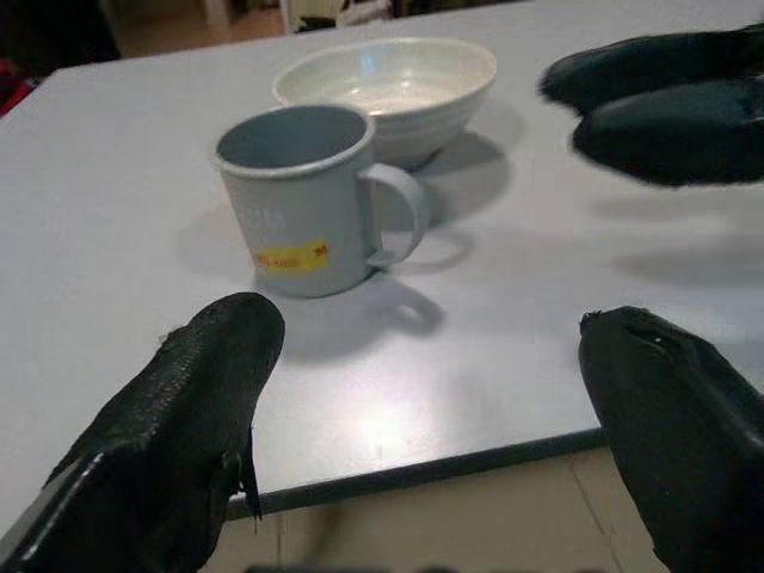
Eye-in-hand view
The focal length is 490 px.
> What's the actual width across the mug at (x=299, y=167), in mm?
79 mm.
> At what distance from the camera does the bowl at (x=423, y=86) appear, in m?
0.380 m.
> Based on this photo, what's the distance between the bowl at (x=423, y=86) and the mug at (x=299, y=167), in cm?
21.6 cm.
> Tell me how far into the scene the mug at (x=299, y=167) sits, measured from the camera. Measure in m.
0.205 m.
